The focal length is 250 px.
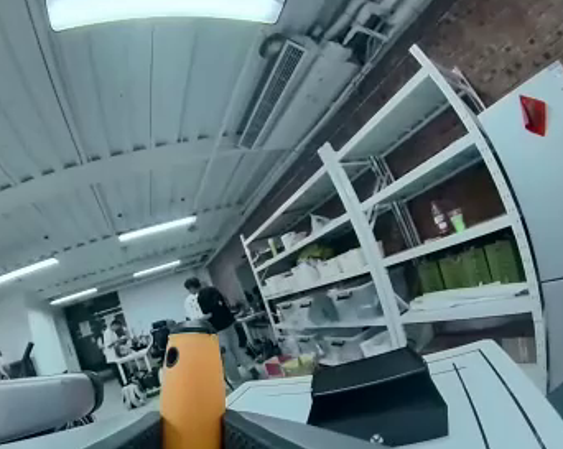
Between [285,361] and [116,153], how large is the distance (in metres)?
3.110

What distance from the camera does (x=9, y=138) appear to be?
1.227m

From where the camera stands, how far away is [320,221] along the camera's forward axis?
8.799 feet

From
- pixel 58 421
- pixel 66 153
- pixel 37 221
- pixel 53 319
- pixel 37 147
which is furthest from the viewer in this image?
pixel 53 319

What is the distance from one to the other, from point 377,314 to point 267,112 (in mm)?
2028

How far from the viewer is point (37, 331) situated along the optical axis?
3.081 meters

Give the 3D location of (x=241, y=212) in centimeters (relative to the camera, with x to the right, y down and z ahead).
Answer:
(-77.3, -23.8, 493.8)

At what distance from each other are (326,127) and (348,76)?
0.678m

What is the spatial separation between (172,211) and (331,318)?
3.036 meters

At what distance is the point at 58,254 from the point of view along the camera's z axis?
3.036 meters

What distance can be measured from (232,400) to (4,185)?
110.41 inches

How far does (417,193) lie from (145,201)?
3.233 m

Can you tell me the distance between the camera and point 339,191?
2.100 metres

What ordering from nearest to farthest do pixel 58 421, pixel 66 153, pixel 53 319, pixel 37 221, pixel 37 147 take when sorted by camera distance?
pixel 58 421 → pixel 37 147 → pixel 66 153 → pixel 37 221 → pixel 53 319

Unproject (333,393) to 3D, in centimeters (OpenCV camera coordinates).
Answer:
(13.1, 34.1, 46.2)

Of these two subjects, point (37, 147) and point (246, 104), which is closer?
point (37, 147)

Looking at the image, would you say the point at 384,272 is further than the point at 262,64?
No

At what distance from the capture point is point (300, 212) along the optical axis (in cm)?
323.9

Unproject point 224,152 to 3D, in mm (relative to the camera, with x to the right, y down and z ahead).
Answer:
(-613, -849, 2856)

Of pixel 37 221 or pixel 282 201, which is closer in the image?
pixel 37 221

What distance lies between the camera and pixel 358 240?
2.884 meters

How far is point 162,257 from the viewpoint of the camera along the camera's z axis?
4940 millimetres

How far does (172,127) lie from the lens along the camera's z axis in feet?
7.652
